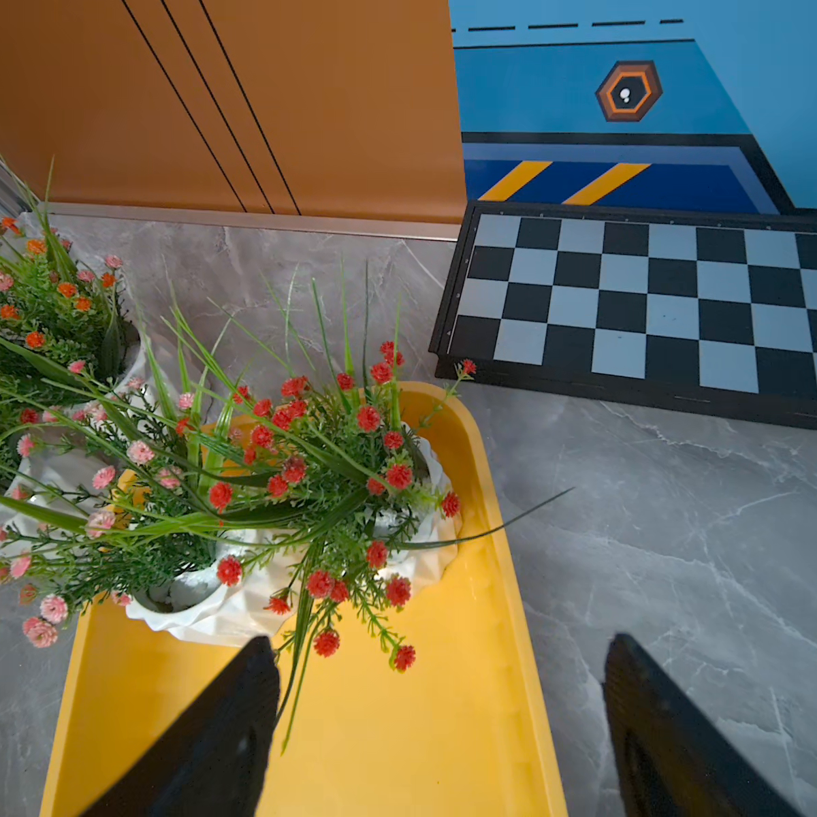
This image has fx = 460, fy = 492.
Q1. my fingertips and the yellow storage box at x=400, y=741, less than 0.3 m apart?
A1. yes

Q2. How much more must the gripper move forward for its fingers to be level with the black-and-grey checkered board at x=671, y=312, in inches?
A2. 10.7 in

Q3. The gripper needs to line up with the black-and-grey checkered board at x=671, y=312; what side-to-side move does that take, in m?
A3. right 0.170 m

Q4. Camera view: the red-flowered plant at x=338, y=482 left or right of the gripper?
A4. left

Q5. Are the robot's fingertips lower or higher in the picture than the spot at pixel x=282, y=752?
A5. higher

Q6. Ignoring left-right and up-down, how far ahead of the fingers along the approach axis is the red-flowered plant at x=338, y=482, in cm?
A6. 10.1 cm

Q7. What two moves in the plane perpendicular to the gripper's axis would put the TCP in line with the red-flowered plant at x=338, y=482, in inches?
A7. left 1.8 in, then down 1.3 in

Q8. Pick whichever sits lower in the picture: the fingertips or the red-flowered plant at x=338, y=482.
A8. the fingertips

